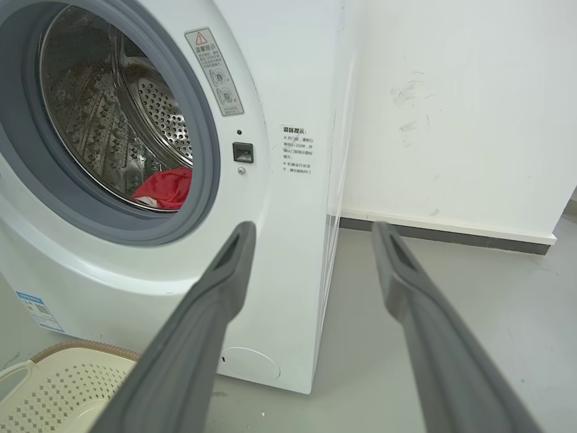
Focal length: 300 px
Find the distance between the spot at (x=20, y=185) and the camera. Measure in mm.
Approximately 456 mm.
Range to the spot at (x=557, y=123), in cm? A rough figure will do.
Approximately 68 cm.
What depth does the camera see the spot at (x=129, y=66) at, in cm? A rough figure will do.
Approximately 71 cm.
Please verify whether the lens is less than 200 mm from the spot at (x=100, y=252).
No.
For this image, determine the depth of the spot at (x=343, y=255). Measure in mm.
Approximately 915 mm.
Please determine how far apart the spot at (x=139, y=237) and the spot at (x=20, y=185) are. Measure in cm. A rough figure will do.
Approximately 20 cm.
